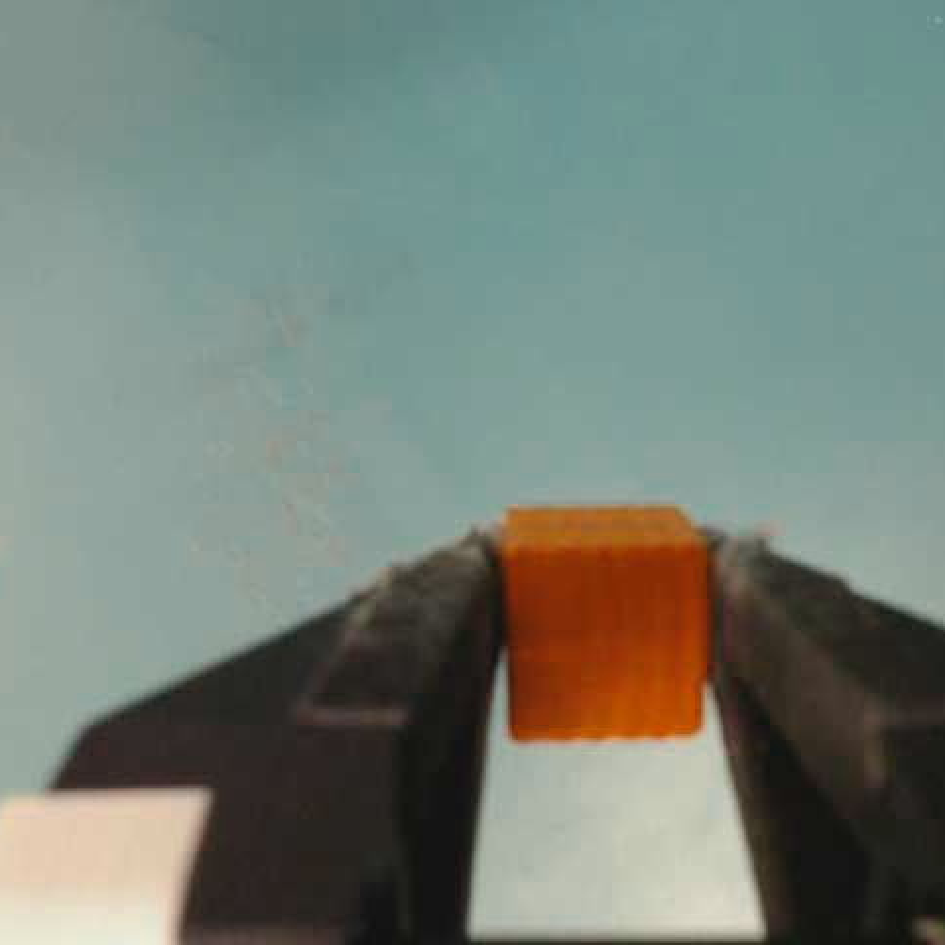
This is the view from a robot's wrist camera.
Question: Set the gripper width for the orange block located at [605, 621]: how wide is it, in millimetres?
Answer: approx. 22 millimetres

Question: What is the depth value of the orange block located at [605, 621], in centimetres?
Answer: approx. 14.0 centimetres

